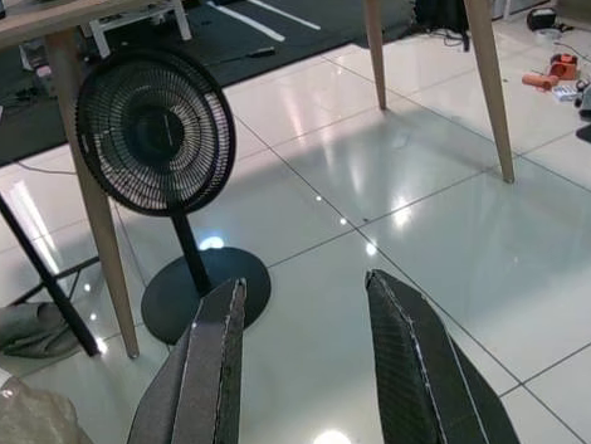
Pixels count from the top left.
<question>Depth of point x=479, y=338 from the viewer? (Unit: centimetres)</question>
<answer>99 centimetres.</answer>
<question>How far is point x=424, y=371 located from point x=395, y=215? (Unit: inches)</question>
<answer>49 inches.</answer>
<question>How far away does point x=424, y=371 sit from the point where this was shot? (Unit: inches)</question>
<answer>3 inches.</answer>
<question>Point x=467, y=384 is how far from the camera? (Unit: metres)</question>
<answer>0.08 metres.</answer>
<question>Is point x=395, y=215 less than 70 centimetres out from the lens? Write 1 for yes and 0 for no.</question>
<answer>0</answer>
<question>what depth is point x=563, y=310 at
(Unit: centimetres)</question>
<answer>102 centimetres.</answer>
